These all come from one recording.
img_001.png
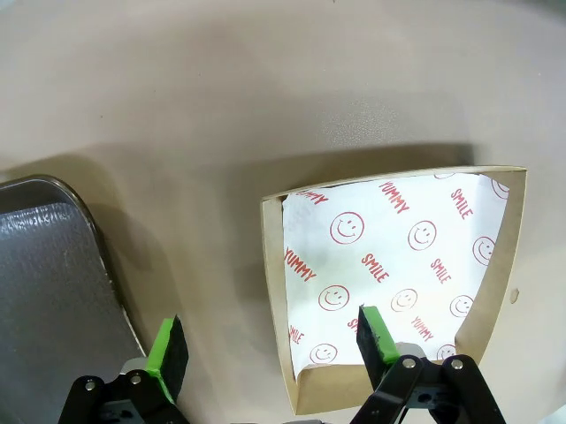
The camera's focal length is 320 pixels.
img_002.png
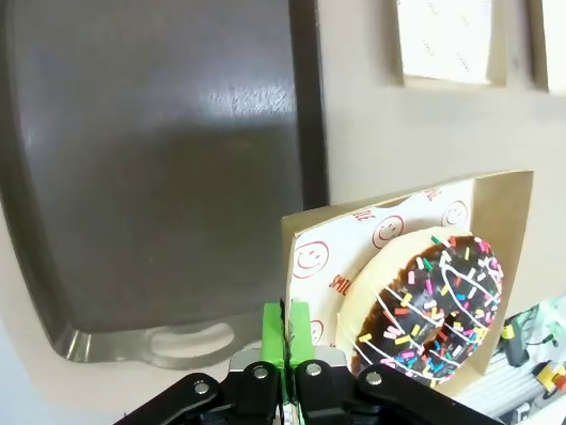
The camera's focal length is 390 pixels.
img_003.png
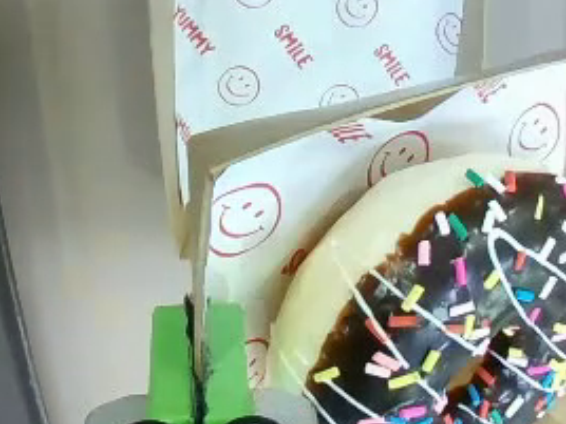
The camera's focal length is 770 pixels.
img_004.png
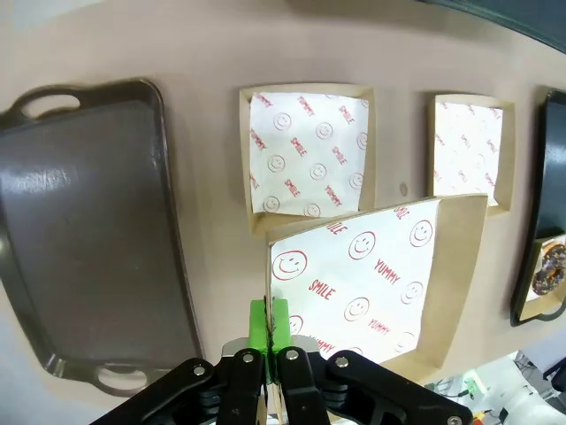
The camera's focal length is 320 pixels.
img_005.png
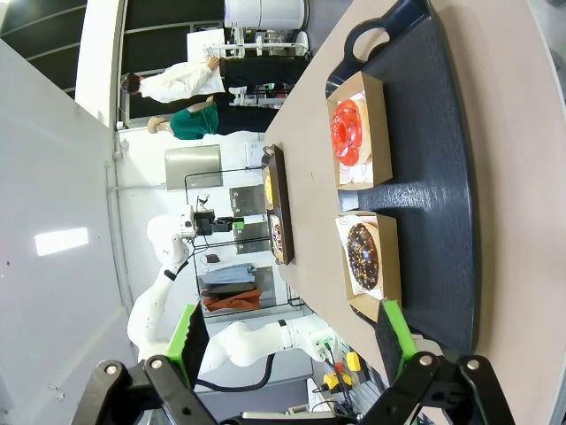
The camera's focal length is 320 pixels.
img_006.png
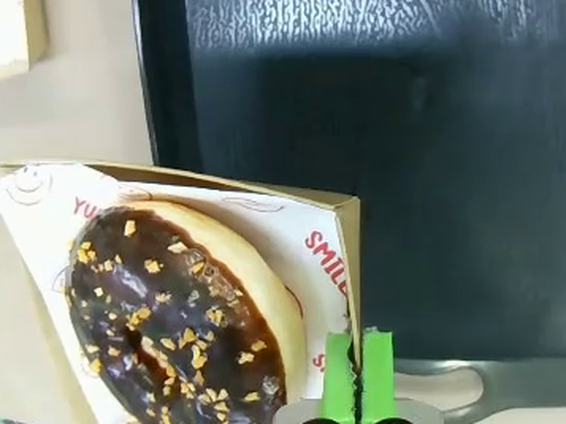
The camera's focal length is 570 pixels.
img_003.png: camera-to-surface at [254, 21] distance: 12.2 inches.
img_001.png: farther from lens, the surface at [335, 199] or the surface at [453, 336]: The surface at [453, 336].
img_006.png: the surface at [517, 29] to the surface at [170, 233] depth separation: 4.3 inches.
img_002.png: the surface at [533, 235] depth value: 17.7 inches.
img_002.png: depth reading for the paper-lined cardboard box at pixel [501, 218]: 6.6 inches.
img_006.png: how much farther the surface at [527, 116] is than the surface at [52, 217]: 4.0 inches.
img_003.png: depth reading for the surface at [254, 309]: 6.1 inches.
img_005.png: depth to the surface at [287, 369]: 174.4 inches.
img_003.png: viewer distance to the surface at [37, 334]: 14.5 inches.
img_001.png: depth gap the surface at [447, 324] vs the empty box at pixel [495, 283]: 1.2 inches.
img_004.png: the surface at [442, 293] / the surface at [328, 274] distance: 3.5 inches.
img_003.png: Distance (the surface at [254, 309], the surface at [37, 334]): 9.7 inches.
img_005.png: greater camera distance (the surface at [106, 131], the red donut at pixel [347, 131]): The surface at [106, 131].
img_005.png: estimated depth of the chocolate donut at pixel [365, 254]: 16.3 inches.
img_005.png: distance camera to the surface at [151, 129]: 121.1 inches.
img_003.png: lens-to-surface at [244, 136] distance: 5.5 inches.
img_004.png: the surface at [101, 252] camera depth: 13.2 inches.
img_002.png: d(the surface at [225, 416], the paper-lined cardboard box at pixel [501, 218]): 6.1 inches.
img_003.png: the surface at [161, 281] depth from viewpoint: 14.2 inches.
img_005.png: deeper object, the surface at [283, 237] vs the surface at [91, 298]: The surface at [91, 298].
